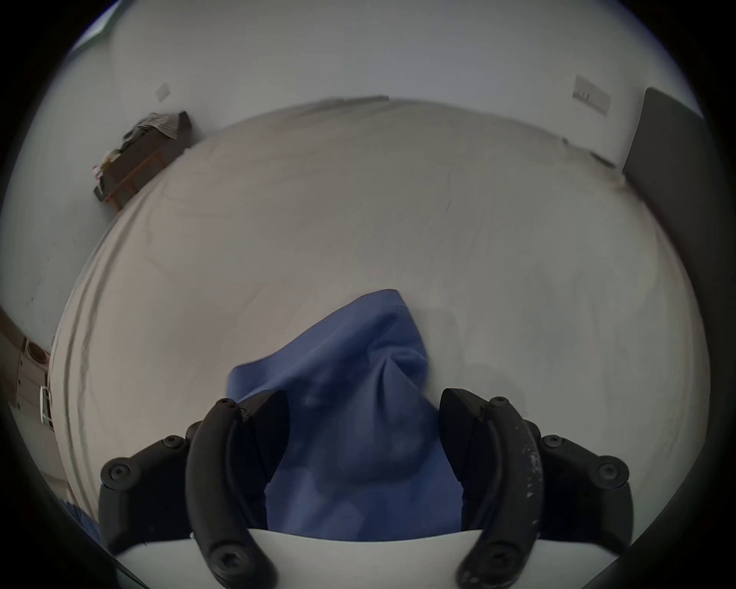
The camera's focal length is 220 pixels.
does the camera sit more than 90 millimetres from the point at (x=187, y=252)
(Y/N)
Y
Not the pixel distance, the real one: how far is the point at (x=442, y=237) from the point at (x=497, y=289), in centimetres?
6.6
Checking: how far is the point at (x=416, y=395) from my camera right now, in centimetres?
11.4
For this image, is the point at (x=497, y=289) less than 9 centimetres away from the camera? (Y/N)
N
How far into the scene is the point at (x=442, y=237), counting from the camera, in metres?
0.182
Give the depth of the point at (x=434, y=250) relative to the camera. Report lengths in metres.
0.174
